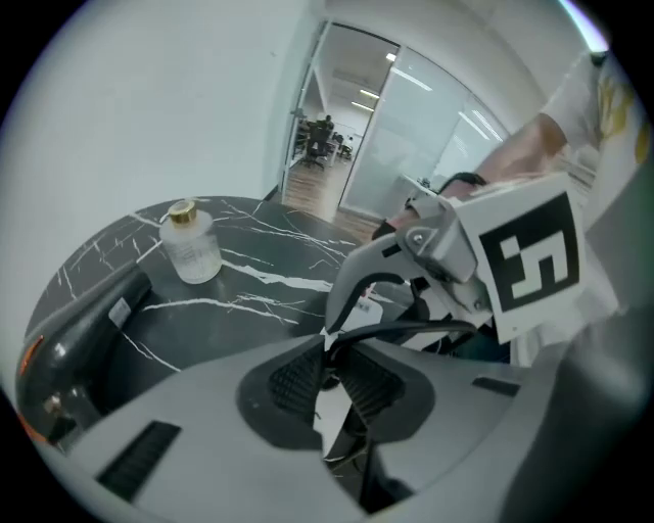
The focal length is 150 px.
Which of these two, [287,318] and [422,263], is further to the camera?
[287,318]

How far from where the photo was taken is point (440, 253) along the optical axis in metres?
0.063

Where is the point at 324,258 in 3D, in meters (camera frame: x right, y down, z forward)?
(-0.006, -0.005, 0.276)

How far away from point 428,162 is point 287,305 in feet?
8.145

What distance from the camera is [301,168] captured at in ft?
10.315

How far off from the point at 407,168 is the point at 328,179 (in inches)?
67.38

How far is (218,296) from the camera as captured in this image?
168 mm

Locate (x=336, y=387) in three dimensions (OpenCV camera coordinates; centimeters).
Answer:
(0.9, 13.1, 13.4)

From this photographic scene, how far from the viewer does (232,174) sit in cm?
79.2

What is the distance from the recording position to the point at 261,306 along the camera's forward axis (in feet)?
0.590

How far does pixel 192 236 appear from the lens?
5.25 inches

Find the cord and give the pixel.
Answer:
(409, 330)

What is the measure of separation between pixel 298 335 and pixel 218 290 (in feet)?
0.391

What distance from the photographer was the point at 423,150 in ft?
5.174

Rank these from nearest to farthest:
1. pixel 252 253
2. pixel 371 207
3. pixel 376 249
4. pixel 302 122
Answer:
pixel 376 249, pixel 252 253, pixel 371 207, pixel 302 122

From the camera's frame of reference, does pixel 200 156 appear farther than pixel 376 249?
Yes

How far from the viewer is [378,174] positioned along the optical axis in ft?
6.130

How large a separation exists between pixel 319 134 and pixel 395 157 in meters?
2.283
